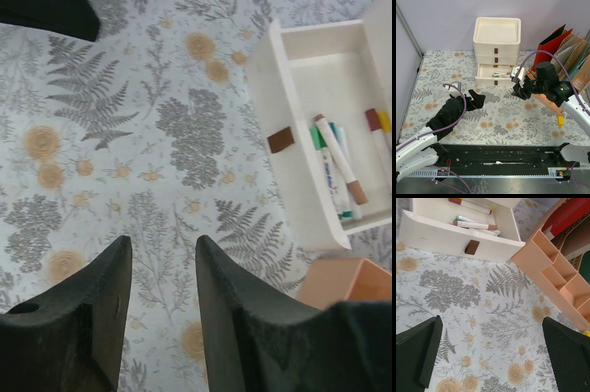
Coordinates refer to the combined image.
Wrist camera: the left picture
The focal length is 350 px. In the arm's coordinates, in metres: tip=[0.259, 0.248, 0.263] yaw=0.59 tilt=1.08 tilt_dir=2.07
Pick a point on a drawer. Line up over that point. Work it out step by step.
Drawer: pixel (338, 90)
Going straight down, the gripper lands at: (127, 261)
Offset right in the picture ≈ 0.281 m
Offset up in the picture ≈ 0.229 m
Picture right, in the arm's axes = (cos(yaw), sin(yaw)) = (cos(0.59), sin(0.59)) = (0.831, 0.556)
Picture up, in the arm's axes = (-sin(yaw), cos(yaw)) = (-0.556, 0.831)
Move = offset right × picture right + offset up × picture up = 0.281 × (0.831, 0.556) + 0.229 × (-0.556, 0.831) = (0.106, 0.347) m
Target = tip + move = (0.259, 0.248) + (0.106, 0.347) = (0.365, 0.595) m
Length of the move = √(0.106² + 0.347²) = 0.363 m
Lined up before moving (within 0.02 m)? 0.363 ≥ 0.02, so no
